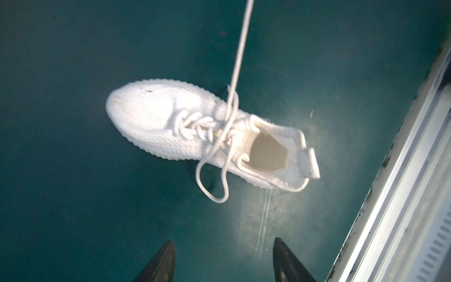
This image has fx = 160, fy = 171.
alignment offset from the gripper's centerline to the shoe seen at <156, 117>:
74 millimetres to the left; 41 millimetres up
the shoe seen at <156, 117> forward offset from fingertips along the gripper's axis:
121 millimetres
